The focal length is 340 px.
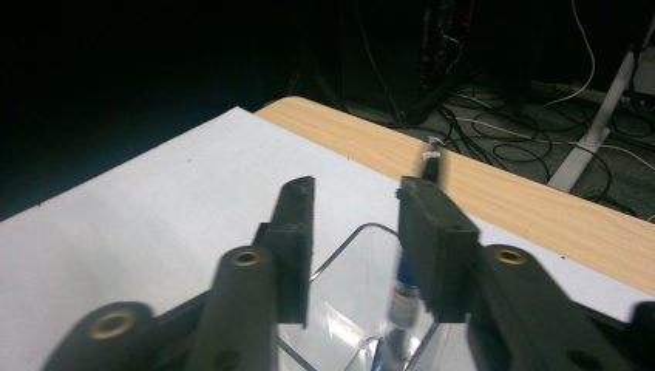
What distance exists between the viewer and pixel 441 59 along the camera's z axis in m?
1.62

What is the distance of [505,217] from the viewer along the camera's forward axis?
290 mm

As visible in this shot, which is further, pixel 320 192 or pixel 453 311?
pixel 320 192

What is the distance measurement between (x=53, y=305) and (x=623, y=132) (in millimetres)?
1829

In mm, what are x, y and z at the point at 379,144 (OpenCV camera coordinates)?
(63, -49, 396)

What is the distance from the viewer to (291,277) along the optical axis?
7.6 centimetres

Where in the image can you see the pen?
[399, 297]

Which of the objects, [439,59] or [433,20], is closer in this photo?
[433,20]

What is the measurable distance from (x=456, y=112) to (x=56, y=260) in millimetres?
1617

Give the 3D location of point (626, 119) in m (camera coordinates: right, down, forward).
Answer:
(1.281, -0.282, 1.418)

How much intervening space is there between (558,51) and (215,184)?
1.80m

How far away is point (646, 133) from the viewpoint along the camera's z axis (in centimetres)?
133.6

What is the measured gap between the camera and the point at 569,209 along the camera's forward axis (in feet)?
0.95

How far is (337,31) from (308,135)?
42.21 inches

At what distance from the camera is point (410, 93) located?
1438 mm

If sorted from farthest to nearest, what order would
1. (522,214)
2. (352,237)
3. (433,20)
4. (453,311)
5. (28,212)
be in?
(433,20) > (28,212) > (522,214) > (352,237) > (453,311)

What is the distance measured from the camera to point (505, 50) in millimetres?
1400

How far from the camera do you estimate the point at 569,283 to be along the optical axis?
21.8cm
